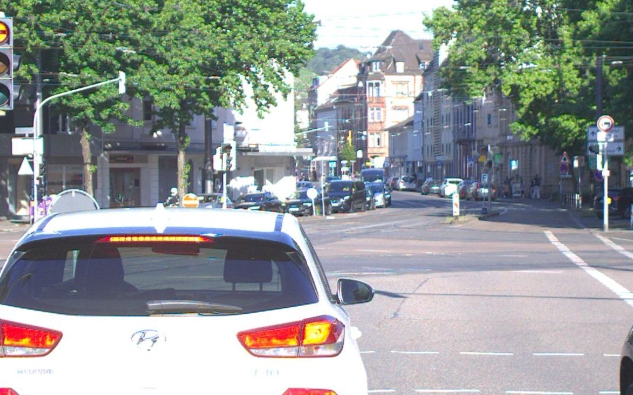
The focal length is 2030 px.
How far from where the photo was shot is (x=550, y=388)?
16.6m

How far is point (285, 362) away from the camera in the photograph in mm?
8180

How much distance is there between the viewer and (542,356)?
20038mm

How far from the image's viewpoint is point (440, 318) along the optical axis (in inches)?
1008

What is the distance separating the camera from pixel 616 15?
75.4 metres

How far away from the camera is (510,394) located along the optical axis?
1595 centimetres

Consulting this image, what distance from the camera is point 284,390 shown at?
8090 mm

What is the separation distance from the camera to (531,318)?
2585cm

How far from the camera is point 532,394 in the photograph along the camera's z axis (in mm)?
16002
